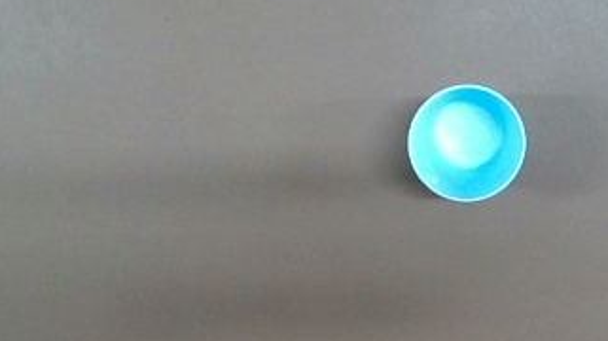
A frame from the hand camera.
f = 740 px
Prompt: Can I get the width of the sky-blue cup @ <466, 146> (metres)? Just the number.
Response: 0.083

